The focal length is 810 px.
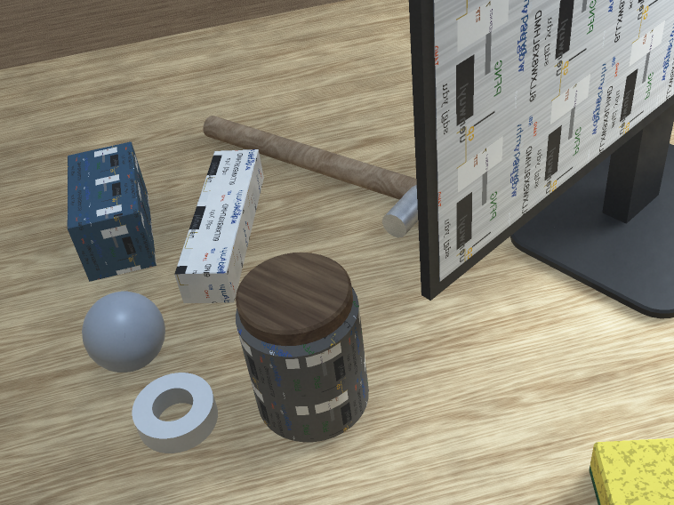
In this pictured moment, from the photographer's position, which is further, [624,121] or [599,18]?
[624,121]

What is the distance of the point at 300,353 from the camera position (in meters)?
0.54

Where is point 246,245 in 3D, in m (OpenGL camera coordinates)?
(-0.087, 0.006, -0.780)

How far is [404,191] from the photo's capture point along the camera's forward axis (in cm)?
79.4

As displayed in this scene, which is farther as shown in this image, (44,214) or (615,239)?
(44,214)

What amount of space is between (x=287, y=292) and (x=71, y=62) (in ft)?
2.34

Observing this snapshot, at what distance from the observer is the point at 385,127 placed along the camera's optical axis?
91.6cm

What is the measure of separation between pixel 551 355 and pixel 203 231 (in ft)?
1.07

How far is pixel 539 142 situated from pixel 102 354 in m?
0.37

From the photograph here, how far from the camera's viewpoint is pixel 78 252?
2.440ft

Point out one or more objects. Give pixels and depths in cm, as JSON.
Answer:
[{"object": "ball", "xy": [123, 332], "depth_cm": 63.5}, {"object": "jar", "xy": [303, 346], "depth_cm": 53.7}, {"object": "box", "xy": [109, 212], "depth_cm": 73.6}]

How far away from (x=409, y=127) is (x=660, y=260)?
1.064 ft

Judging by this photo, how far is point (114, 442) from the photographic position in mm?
626

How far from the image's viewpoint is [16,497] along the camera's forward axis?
597 mm

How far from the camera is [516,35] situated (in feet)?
1.52

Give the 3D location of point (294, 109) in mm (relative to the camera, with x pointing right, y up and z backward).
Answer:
(-50, 170, -964)

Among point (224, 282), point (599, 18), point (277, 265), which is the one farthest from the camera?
point (224, 282)

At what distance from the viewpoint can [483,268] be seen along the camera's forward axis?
729 millimetres
